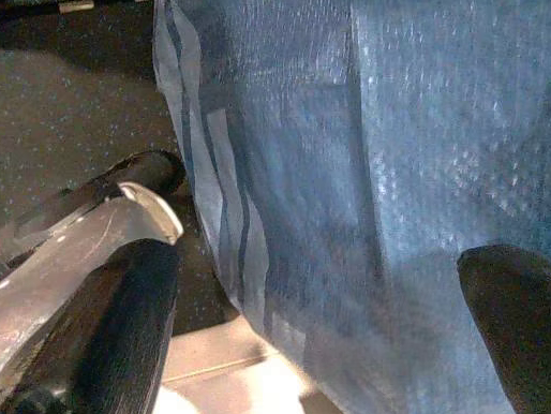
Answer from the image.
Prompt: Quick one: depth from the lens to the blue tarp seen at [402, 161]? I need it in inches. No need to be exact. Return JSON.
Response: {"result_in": 5}

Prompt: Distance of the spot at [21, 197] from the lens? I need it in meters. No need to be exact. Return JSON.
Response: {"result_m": 0.58}

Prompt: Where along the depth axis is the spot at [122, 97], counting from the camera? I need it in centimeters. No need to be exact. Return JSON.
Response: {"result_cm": 57}

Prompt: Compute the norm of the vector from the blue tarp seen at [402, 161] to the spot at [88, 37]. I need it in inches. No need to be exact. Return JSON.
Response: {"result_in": 21}

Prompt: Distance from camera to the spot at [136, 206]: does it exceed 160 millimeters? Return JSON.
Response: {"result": true}

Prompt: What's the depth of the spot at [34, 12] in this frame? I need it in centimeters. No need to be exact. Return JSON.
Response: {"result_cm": 52}

